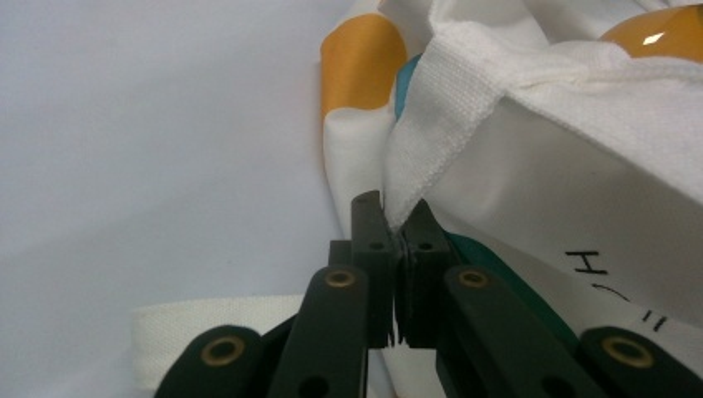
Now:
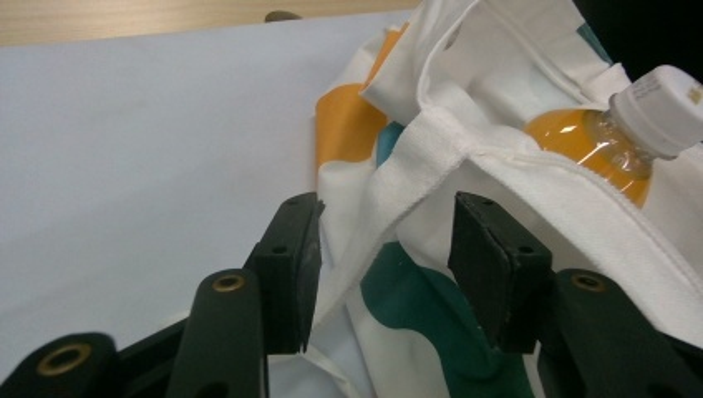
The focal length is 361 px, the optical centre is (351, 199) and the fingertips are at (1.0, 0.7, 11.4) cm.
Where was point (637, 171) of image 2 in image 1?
out of view
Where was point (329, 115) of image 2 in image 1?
[336, 55]
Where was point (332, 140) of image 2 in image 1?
[340, 84]
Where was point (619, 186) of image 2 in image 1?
out of view
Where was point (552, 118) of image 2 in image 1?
[653, 19]
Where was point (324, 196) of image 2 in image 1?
[331, 151]
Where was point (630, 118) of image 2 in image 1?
out of view
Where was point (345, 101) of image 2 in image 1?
[356, 36]
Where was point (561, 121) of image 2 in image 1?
[667, 19]
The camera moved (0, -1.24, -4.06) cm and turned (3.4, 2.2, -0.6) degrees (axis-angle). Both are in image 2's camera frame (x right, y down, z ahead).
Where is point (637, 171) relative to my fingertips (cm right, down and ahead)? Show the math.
In image 1: out of view, so can't triangulate
Estimated depth: about 13.9 cm
Right of the camera = (x - centre x) * depth / focal length = (637 - 351) * 13.9 / 361 = 11.0 cm
Down from the camera = (y - centre y) * depth / focal length = (171 - 199) * 13.9 / 361 = -1.1 cm
Offset = (right, down, depth) - fingertips = (11.0, -1.1, 13.9) - (1.0, 0.7, 11.4) = (10.0, -1.8, 2.5) cm
If I closed now, would that point be between the fingertips? no
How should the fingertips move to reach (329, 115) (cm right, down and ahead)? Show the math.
In image 1: (336, 55)
Lens distortion: small
Corrected for the turn = (336, 55) rotated by (-3.4, -2.2, 0.6) degrees = (324, 79)
Shift in y = 79 - 115 = -36 px
Pixels from centre = 79 - 199 = -120 px
Depth = (focal length * move down - pixels from centre * move ahead) / shift = (361 * (-1.24) - (-120) * (-4.06)) / (-36) = (-447.64 - 487.2) / (-36) = -934.84 / (-36) = 26.0 cm
Right of the camera = (x - centre x) * depth / focal length = (329 - 351) * 26.0 / 361 = -1.6 cm
Down from the camera = (y - centre y) * depth / focal length = (115 - 199) * 26.0 / 361 = -6.0 cm
Offset = (right, down, depth) - fingertips = (-1.6, -6.0, 26.0) - (1.0, 0.7, 11.4) = (-2.6, -6.7, 14.6) cm
If I closed now, would that point be between the fingertips? no
